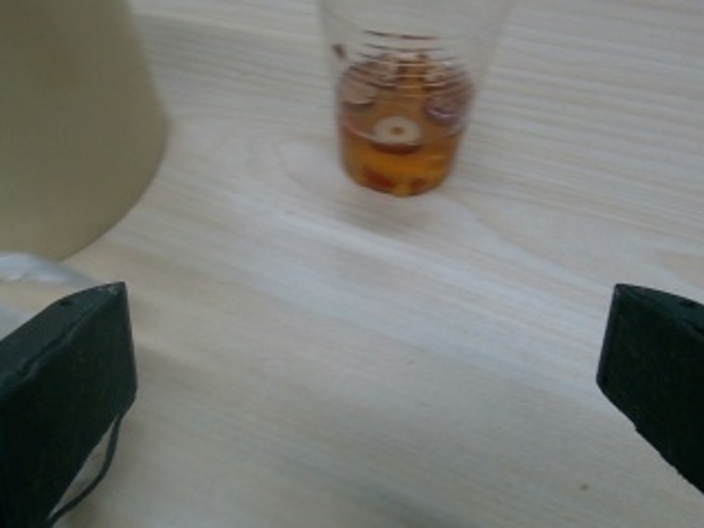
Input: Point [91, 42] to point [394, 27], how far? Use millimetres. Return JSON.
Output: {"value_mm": 100}
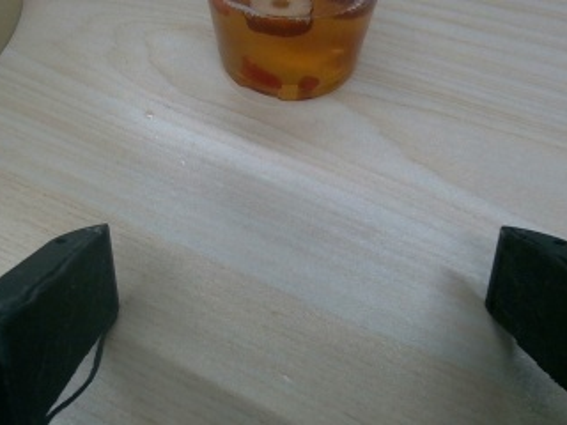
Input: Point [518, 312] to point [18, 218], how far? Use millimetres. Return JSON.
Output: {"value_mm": 126}
